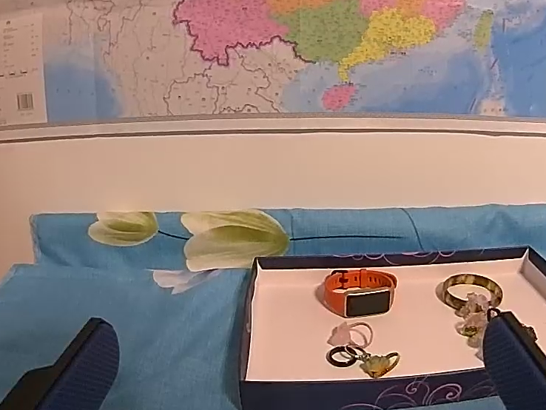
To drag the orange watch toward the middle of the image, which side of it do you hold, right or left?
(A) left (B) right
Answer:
(A)
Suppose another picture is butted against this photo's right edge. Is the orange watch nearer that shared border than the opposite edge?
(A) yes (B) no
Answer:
(A)
